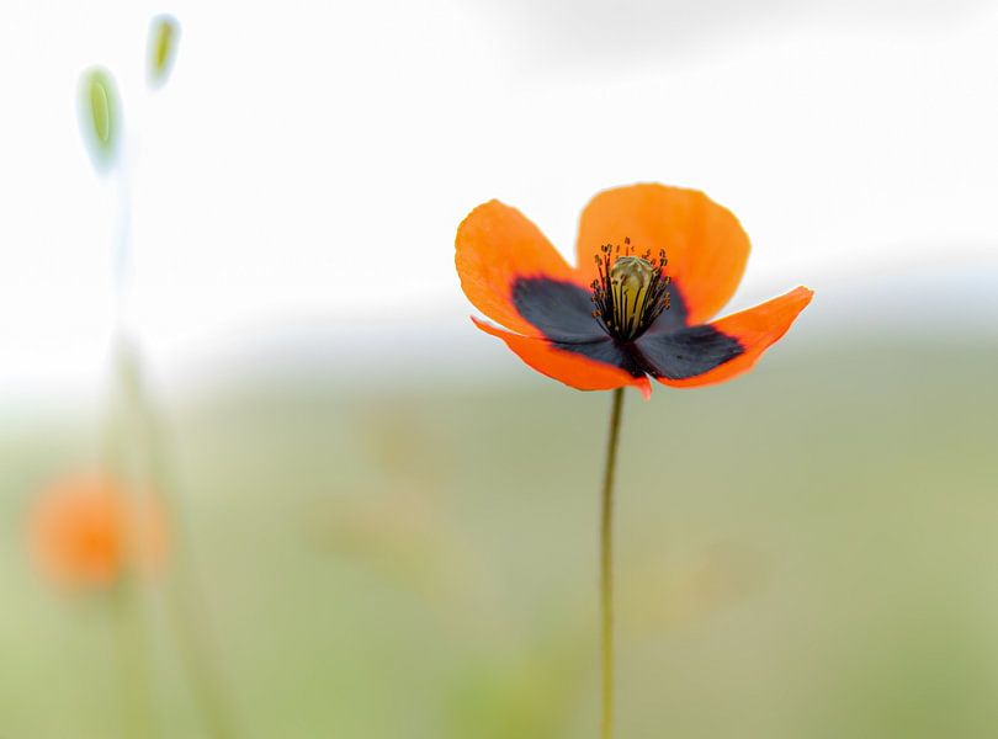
Input: Tell me if the orange poppy petal at (x=567, y=363) is farther away than the poppy flower at (x=622, y=292). (yes/no)
Output: no
Input: what depth is the blurred orange flower at (x=95, y=531) at
In m, please. No need to be exact.
Output: 0.36 m
Input: Estimate the camera's range to the yellow-green seed capsule at (x=100, y=116). In m, please. No need to be exact.
Output: 0.21 m
Input: depth of the ring of dark stamens
In m, please. No need to be exact.
Output: 0.21 m
